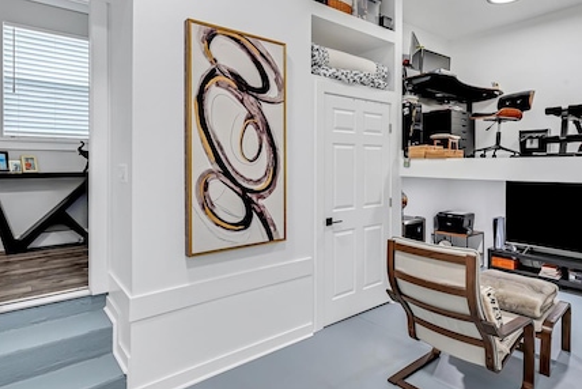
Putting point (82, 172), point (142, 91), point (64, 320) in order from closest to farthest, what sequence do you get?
point (142, 91)
point (64, 320)
point (82, 172)

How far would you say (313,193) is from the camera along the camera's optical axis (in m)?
2.95

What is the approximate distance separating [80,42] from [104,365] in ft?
11.7

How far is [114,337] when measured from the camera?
250 centimetres

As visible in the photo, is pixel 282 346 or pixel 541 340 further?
pixel 282 346

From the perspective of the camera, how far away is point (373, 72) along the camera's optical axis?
3.29 meters

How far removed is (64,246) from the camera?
4075 mm

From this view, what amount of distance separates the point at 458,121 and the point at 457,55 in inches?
59.5

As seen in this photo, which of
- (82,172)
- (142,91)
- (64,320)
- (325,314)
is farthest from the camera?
(82,172)

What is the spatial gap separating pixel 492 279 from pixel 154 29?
9.36 feet

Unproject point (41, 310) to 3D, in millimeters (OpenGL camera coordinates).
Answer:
(-1574, -722, -2519)

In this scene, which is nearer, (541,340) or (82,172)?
(541,340)

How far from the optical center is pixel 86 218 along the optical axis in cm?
426

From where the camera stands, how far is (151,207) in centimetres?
226

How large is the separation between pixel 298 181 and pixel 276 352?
127cm

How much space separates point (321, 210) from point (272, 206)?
53 centimetres

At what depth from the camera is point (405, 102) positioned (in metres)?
3.61

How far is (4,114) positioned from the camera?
3947mm

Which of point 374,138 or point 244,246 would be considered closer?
point 244,246

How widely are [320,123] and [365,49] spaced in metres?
1.26

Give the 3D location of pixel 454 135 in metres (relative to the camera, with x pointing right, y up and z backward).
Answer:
(1.87, 0.68, -3.92)

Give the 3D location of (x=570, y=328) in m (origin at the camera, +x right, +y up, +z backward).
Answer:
(2.14, -1.01, -2.72)

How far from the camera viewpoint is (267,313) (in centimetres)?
279
